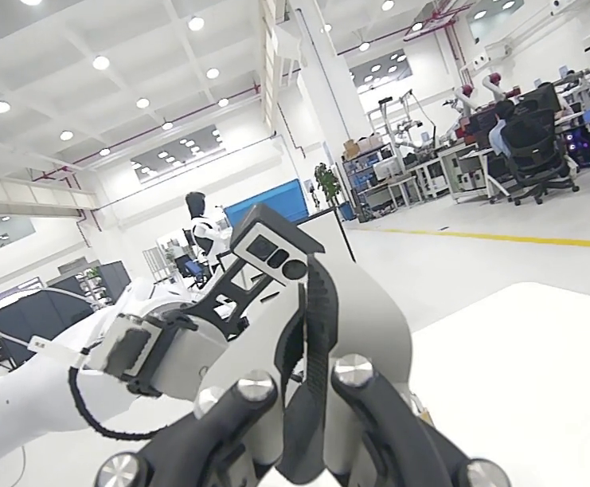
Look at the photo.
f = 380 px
the spot at (33, 170)-the spot at (312, 52) closer to camera:
The spot at (312, 52)
the spot at (170, 232) behind the spot at (488, 347) (depth):
6.41 meters
the spot at (74, 55) camera range:
4.84 meters
d(the spot at (170, 232), the spot at (312, 52)):
3.75 meters
est. distance the spot at (33, 170) to the spot at (74, 55):
2.69 meters
